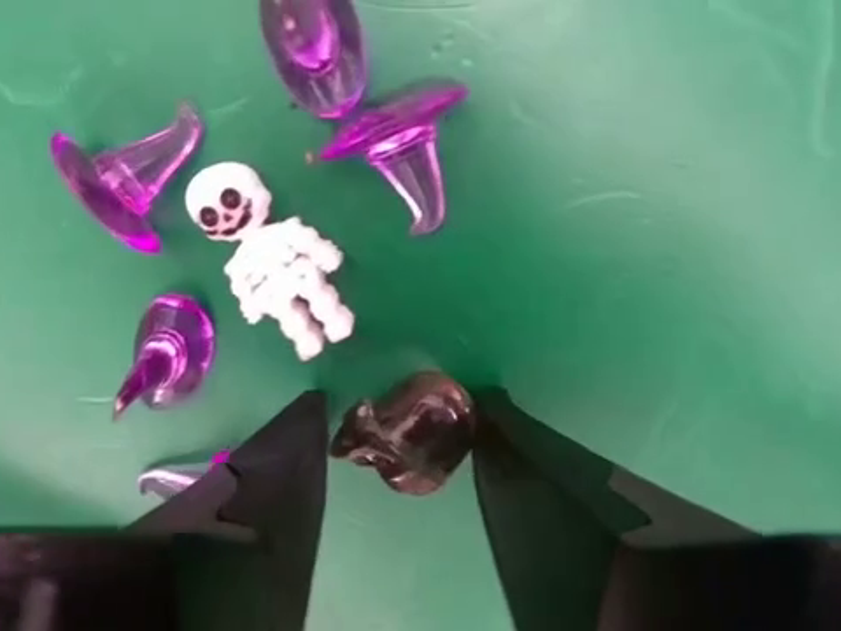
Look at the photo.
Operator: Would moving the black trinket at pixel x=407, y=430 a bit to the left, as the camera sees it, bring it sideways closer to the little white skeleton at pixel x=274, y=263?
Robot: Yes
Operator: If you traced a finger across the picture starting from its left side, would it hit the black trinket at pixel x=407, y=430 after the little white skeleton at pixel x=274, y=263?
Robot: Yes
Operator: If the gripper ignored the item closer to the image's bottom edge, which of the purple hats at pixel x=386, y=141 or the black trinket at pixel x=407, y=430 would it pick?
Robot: The purple hats
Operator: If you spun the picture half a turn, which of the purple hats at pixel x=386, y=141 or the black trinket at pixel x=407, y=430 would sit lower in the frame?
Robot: The purple hats
